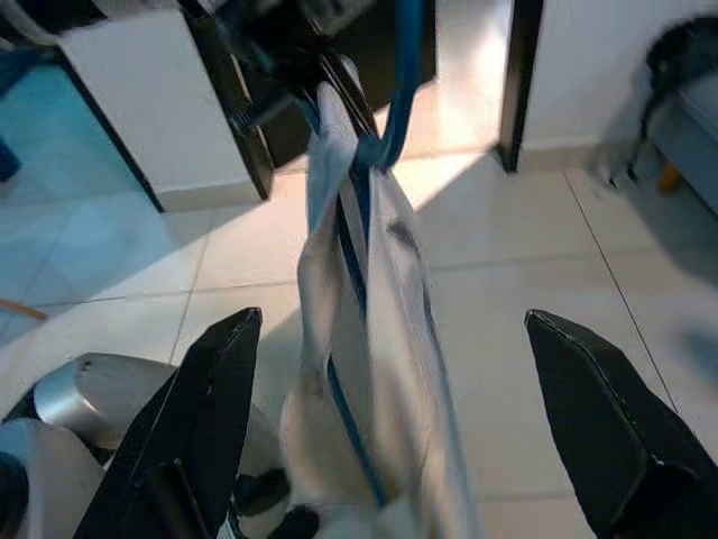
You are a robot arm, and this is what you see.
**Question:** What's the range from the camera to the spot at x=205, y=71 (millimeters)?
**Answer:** 1090 millimeters.

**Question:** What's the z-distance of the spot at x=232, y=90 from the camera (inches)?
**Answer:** 45.3 inches.

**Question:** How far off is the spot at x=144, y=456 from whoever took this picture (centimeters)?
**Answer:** 6.8 centimeters.

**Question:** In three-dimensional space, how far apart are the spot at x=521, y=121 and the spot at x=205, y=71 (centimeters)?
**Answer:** 78.7 centimeters.

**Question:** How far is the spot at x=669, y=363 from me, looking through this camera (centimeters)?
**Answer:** 90.1 centimeters.

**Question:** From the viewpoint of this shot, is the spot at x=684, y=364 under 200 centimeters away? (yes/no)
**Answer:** Yes.

